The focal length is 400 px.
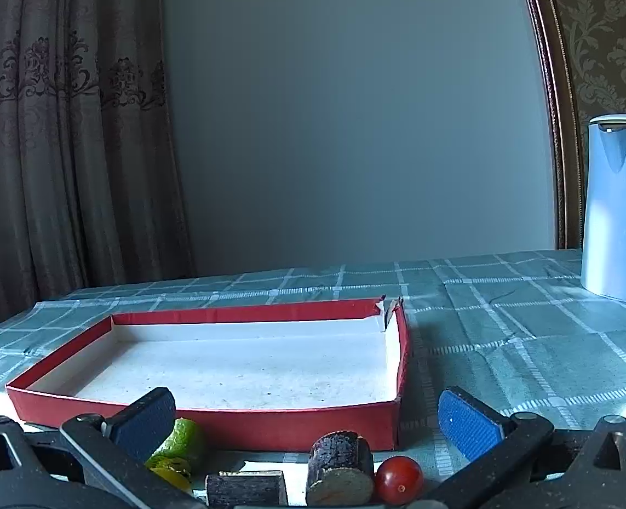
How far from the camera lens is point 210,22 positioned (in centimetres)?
126.8

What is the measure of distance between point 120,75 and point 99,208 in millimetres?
479

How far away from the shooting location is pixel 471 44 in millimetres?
991

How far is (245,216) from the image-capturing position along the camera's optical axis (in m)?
1.36

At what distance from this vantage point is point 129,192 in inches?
48.58

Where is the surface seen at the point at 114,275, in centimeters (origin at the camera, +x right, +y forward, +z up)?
(-57.8, 109.7, -5.1)

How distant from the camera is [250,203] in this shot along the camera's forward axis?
1.35 metres

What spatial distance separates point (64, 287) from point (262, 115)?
792mm

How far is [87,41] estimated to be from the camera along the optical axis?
964 millimetres

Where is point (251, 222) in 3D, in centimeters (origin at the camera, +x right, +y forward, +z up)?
(-20.5, 135.7, 10.7)

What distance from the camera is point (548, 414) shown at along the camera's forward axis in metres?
0.22

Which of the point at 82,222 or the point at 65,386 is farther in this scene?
the point at 82,222

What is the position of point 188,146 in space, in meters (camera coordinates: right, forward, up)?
(-0.439, 1.385, 0.392)

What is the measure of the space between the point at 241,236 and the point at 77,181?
0.58m

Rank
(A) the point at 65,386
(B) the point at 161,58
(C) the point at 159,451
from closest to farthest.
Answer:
(C) the point at 159,451 → (A) the point at 65,386 → (B) the point at 161,58

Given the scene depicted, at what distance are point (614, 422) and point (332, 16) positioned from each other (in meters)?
1.32

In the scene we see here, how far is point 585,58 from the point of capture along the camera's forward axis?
78.5 centimetres

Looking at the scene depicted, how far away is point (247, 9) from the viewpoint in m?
1.22

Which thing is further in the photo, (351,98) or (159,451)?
(351,98)

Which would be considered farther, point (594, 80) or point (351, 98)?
point (351, 98)

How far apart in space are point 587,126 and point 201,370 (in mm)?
1019

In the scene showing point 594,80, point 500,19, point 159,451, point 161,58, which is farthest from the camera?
point 161,58

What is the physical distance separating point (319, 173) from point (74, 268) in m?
0.76
